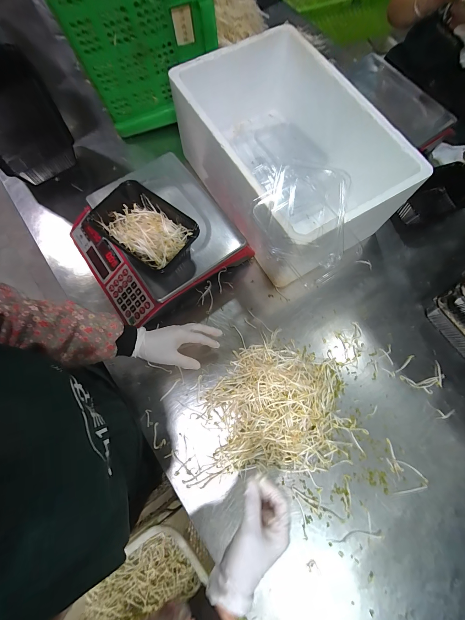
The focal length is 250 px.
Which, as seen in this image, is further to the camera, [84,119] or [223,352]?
[84,119]

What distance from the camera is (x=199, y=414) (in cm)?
52.2

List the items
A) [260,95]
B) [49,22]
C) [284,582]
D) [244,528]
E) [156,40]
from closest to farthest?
[244,528], [284,582], [156,40], [260,95], [49,22]

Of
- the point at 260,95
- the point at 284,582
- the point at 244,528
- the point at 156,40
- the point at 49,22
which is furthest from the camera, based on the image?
the point at 49,22

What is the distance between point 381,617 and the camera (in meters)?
0.433

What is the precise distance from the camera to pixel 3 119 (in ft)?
1.850

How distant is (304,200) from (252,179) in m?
0.244

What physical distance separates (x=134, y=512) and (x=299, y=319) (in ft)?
1.721

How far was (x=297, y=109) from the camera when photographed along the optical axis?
0.690 m

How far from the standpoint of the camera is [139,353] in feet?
1.427

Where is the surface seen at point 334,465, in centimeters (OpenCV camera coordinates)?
(20.1, 30.7, 50.2)

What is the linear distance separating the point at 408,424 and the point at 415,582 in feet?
0.855

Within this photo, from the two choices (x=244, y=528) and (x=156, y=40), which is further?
(x=156, y=40)

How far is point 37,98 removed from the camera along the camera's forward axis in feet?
1.840

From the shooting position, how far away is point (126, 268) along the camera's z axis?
0.539m

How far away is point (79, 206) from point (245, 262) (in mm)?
460

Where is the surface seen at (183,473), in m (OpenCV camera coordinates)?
(-0.095, 0.317, 0.494)

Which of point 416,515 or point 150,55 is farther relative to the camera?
point 150,55

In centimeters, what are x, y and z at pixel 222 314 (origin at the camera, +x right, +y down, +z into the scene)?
(-2.3, 1.0, 58.7)

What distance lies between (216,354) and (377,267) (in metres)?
0.445

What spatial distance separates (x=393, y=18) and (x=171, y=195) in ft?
2.826

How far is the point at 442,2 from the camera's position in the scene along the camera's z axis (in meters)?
0.608

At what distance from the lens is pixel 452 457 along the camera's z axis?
50.0 cm
